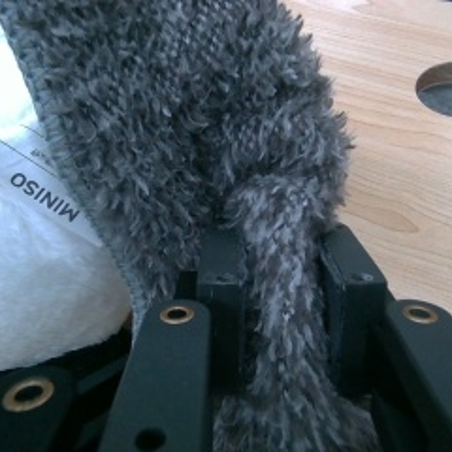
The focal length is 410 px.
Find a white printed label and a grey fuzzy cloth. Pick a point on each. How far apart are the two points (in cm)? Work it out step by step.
White printed label: pixel (46, 193), depth: about 9.6 cm
Grey fuzzy cloth: pixel (198, 138), depth: about 10.6 cm
Offset across the image: about 3.8 cm
Depth offset = 10.6 - 9.6 = 1.0 cm
Total distance = sqrt(offset across the image^2 + depth offset^2) = sqrt(3.8^2 + 1.0^2) = 3.9 cm
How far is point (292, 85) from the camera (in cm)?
10.1
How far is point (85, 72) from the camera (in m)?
0.095
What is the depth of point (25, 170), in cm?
9.7
